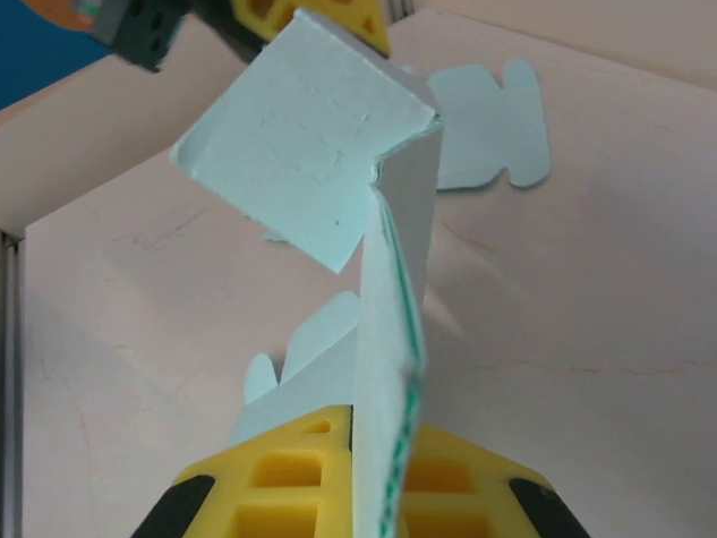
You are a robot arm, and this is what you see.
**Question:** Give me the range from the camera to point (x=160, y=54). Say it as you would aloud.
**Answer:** seventeen centimetres

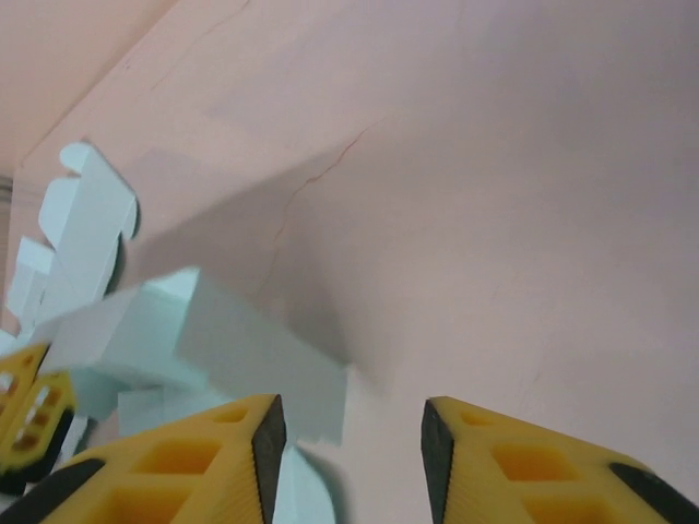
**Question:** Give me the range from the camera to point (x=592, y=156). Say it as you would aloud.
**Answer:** sixteen centimetres

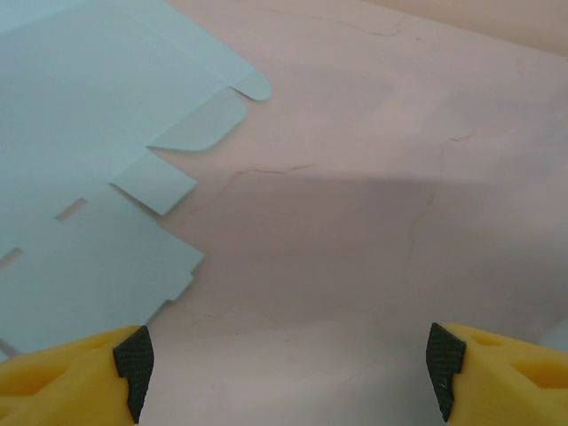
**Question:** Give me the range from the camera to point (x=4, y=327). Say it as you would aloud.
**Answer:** eighteen centimetres

